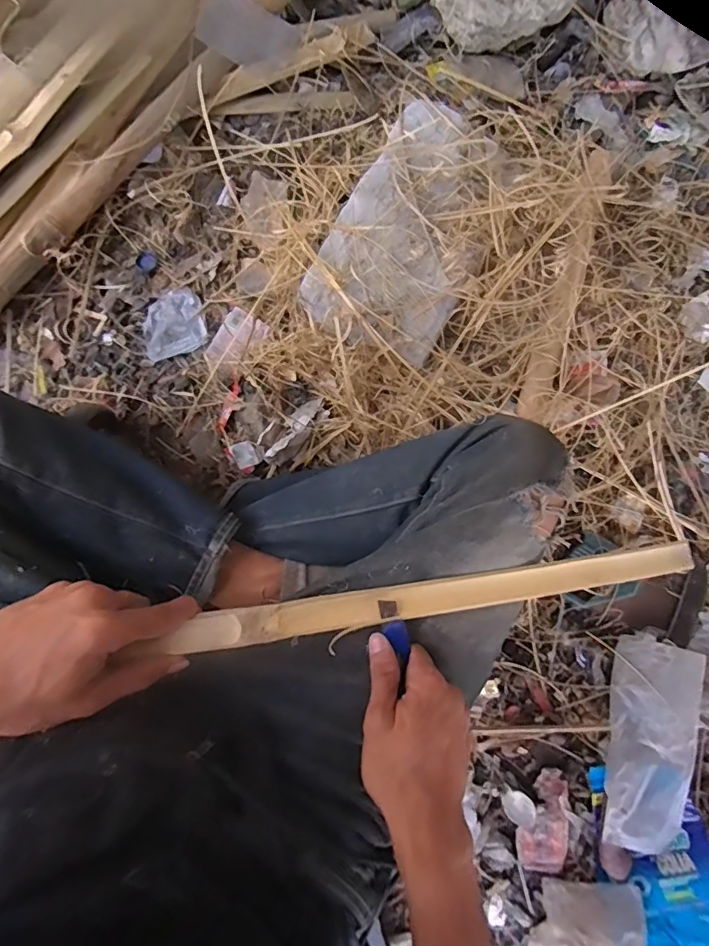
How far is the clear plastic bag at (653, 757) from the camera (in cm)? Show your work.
Edge pixels: (656, 638), (634, 856)
Actual size ≈ 28.8 cm
Apparent size = √((656 - 634)² + (856 - 638)²) = 219 px
Focal length ≈ 500 px
Depth = focal length × actual size / apparent size = 500 × 28.8 / 219 = 65.8 cm
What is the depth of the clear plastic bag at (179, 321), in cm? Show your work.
Edge pixels: (168, 291), (182, 355)
Actual size ≈ 9.3 cm
Apparent size = √((182 - 168)² + (355 - 291)²) = 66 px
Depth = focal length × actual size / apparent size = 500 × 9.3 / 66 = 70.5 cm
